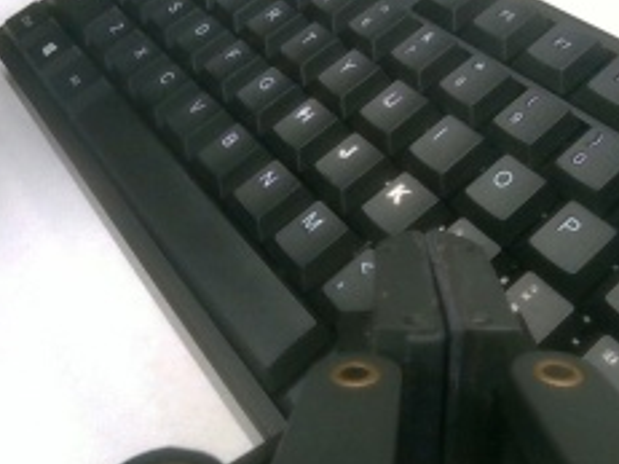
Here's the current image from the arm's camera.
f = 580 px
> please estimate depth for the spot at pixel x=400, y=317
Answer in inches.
approx. 3.0 inches
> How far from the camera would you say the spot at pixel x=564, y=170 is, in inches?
approx. 4.8 inches
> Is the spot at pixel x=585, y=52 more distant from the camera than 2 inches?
yes
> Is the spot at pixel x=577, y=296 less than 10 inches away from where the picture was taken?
yes
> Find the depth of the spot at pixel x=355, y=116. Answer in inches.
approx. 6.0 inches
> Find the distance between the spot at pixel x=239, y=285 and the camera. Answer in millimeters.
approx. 135 millimeters
